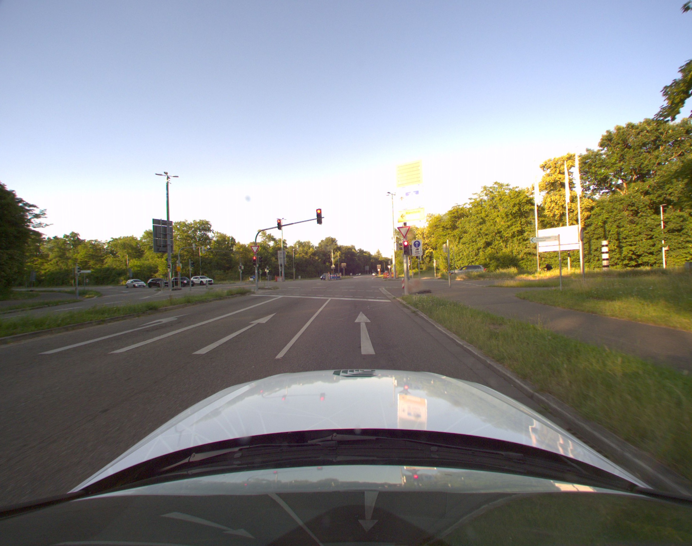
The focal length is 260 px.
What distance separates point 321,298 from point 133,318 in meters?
8.03

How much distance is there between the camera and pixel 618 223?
118 ft

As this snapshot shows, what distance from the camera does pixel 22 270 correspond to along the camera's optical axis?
102ft

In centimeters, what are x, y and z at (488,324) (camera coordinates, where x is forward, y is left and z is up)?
(627, -333, -127)

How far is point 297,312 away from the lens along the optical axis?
9663 millimetres

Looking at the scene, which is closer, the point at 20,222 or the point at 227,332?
the point at 227,332

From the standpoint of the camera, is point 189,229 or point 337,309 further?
point 189,229

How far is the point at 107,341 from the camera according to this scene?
19.4ft

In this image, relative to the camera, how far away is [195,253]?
7799 centimetres

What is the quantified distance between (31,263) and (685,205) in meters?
55.2

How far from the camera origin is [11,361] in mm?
4602

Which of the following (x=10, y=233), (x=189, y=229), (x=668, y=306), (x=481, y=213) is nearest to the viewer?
(x=668, y=306)

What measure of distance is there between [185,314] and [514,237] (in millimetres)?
56728

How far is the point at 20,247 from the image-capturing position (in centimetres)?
2696

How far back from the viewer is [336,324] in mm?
7447

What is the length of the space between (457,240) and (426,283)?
33477 mm

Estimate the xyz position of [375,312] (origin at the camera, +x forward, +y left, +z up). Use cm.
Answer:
(929, -89, -147)

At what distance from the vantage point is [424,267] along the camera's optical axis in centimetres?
6480

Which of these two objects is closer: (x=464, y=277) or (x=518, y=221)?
(x=464, y=277)

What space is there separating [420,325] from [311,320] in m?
3.29

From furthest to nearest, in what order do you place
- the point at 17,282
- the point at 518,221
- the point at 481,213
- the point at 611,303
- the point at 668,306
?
the point at 481,213 > the point at 518,221 > the point at 17,282 > the point at 611,303 > the point at 668,306

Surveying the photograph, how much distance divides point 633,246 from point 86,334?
2107 inches

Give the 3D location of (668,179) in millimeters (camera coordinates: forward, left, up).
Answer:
(9097, -11174, 3194)
